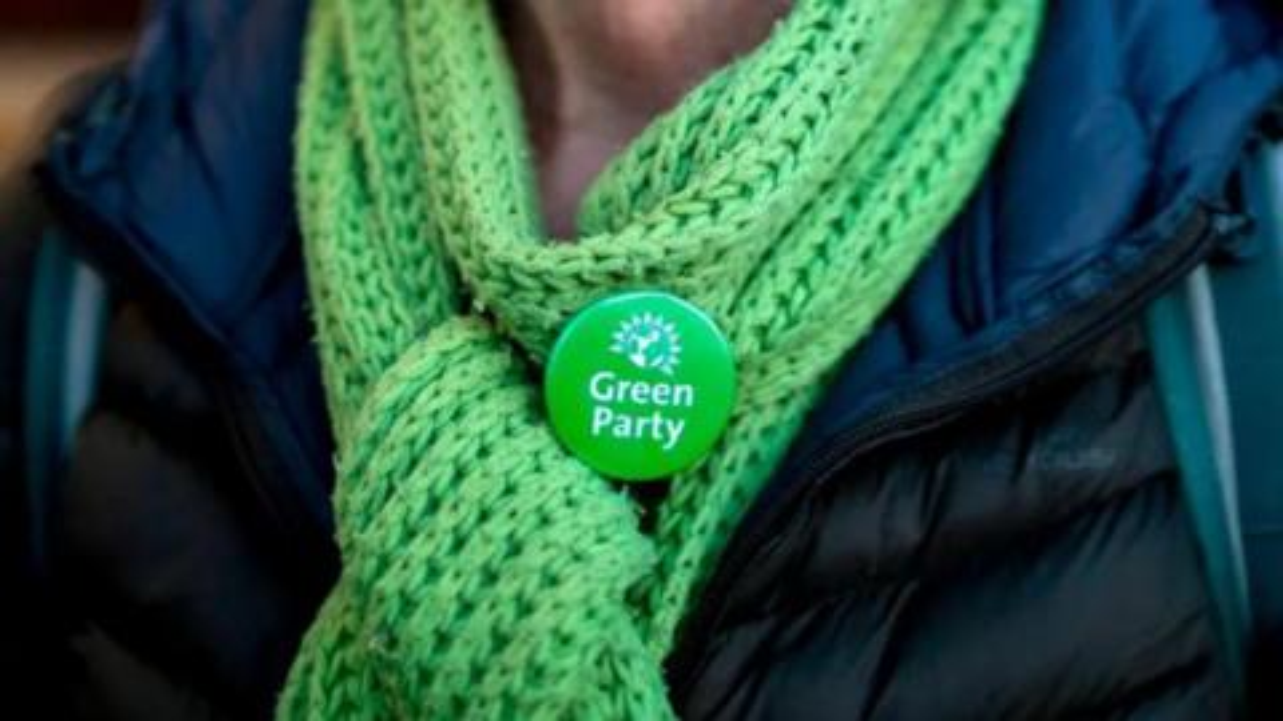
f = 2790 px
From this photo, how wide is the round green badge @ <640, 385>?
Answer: About 3.8cm
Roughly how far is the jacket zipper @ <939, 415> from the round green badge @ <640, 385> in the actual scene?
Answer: About 6.1cm
